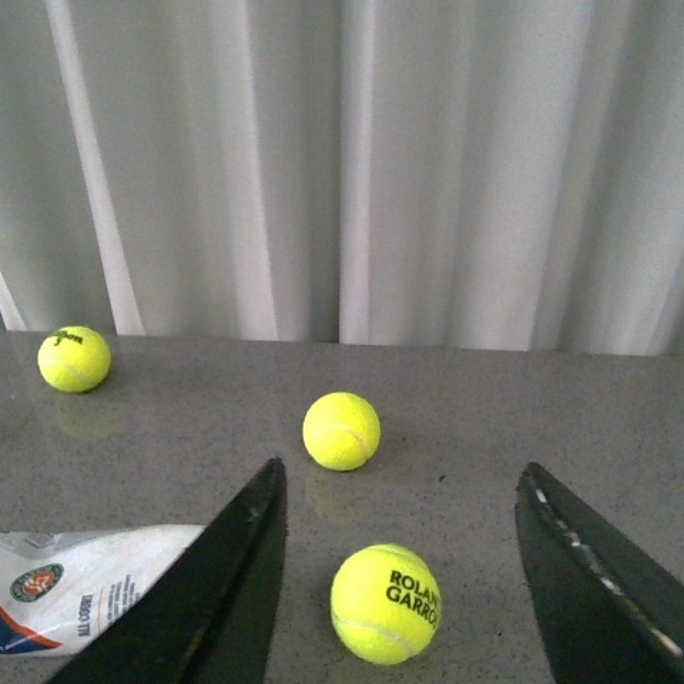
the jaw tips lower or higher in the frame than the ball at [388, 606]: higher
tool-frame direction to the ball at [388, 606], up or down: down
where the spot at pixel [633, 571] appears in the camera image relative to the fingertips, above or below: below
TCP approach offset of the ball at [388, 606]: 13.1 cm
